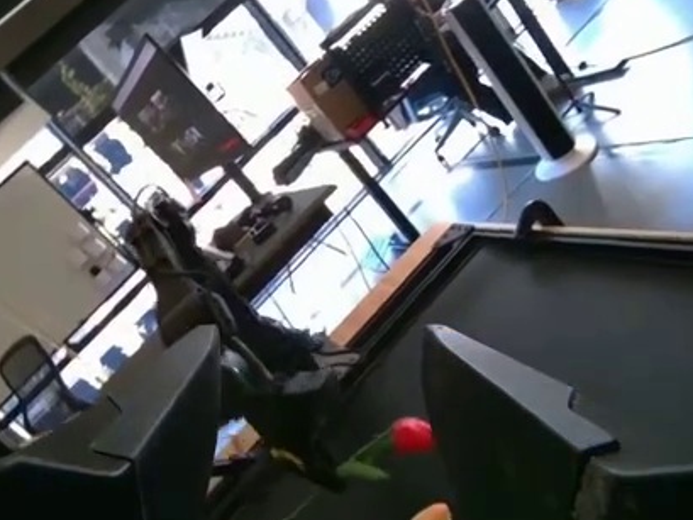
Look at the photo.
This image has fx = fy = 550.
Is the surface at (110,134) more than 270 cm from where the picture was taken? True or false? True
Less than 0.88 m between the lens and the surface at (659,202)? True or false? False
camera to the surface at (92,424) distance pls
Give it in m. 0.062 m or so.
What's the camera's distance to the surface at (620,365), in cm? It's roughly 59.6 cm from the lens.
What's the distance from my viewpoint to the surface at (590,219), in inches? I'd estimate 93.8 in.
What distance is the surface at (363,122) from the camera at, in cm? The camera is 267.6 cm from the surface at (363,122).
